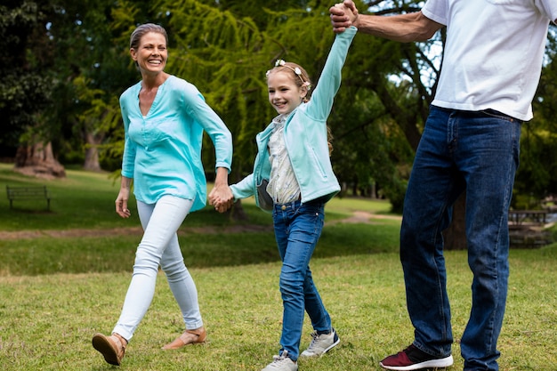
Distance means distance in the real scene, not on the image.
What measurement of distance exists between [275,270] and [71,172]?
121ft

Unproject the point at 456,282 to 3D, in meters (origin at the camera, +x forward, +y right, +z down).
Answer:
(7.06, 1.89, 1.03)

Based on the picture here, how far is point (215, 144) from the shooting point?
381 cm

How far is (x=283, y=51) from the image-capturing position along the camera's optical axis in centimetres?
1038

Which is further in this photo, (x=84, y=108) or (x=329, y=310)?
(x=84, y=108)

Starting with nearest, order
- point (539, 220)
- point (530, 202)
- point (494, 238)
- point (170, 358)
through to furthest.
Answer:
point (494, 238) → point (170, 358) → point (539, 220) → point (530, 202)

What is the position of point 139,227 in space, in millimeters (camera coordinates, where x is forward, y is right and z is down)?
(21047, -4400, 1322)

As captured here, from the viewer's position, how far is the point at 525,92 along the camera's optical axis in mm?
2936

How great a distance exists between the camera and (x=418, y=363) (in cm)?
339

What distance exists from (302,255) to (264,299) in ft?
9.53

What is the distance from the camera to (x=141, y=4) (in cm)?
1706

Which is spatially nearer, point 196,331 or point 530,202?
point 196,331

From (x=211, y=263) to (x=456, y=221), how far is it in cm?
533

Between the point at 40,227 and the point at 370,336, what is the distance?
1642 centimetres

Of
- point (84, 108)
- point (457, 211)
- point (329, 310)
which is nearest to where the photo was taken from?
point (329, 310)

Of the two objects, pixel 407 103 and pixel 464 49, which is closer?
pixel 464 49

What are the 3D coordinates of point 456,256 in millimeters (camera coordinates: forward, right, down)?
(10719, 2857, 1146)

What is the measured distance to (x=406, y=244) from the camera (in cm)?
328

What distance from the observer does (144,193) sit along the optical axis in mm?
3922

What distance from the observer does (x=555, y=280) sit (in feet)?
23.0

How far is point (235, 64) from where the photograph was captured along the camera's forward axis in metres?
10.1

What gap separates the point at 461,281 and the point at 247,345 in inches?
145

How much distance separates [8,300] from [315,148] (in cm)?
426
